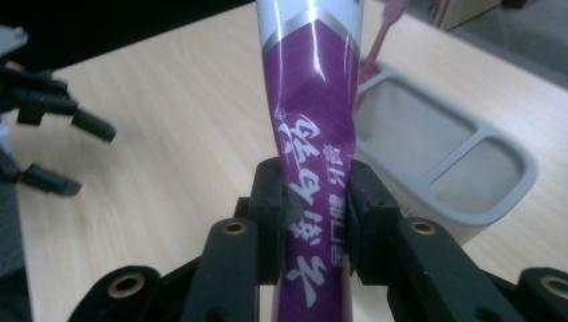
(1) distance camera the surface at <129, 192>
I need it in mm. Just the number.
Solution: 296
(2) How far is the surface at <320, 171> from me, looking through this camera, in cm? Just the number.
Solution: 8.5
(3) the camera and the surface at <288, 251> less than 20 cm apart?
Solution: Yes.
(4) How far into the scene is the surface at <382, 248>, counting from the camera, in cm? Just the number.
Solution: 7.5
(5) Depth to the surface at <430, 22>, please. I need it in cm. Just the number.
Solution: 173.0
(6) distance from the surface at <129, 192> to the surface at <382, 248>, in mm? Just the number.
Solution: 287
